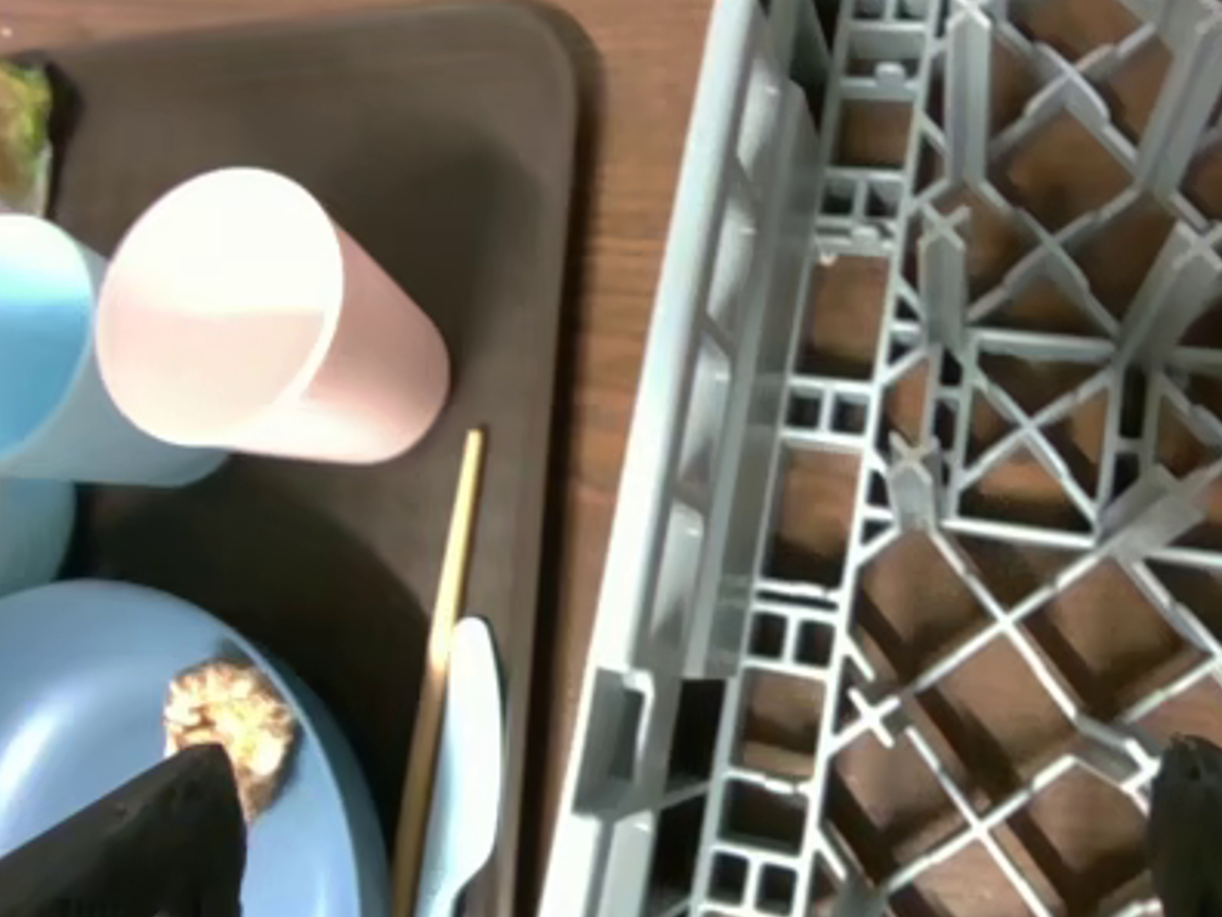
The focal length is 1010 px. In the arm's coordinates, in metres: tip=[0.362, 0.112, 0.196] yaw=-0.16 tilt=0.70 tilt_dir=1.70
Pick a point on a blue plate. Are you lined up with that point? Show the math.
Blue plate: at (7, 730)
Going straight down, the gripper lands at: (878, 747)
Gap right in the picture ≈ -0.287 m
Gap up in the picture ≈ 0.001 m
Picture right, in the arm's axes = (cos(yaw), sin(yaw)) = (cos(-0.16), sin(-0.16)) = (0.987, -0.159)
Picture up, in the arm's axes = (-sin(yaw), cos(yaw)) = (0.159, 0.987)
Move = gap right · picture right + gap up · picture up = -0.287 · (0.987, -0.159) + 0.001 · (0.159, 0.987) = (-0.283, 0.047) m
Target = tip + move = (0.362, 0.112) + (-0.283, 0.047) = (0.079, 0.159) m
Distance to move = √((-0.283)² + 0.047²) = 0.287 m
Lined up (within 0.02 m)? 0.287 ≥ 0.02, so no
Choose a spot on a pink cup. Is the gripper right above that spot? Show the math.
Pink cup: at (273, 356)
Going straight down, the gripper lands at: (878, 747)
Gap right in the picture ≈ -0.181 m
Gap up in the picture ≈ 0.118 m
Picture right, in the arm's axes = (cos(yaw), sin(yaw)) = (cos(-0.16), sin(-0.16)) = (0.987, -0.159)
Picture up, in the arm's axes = (-sin(yaw), cos(yaw)) = (0.159, 0.987)
Move = gap right · picture right + gap up · picture up = -0.181 · (0.987, -0.159) + 0.118 · (0.159, 0.987) = (-0.160, 0.145) m
Target = tip + move = (0.362, 0.112) + (-0.160, 0.145) = (0.202, 0.257) m
Distance to move = √((-0.160)² + 0.145²) = 0.216 m
Lined up (within 0.02 m)? 0.216 ≥ 0.02, so no
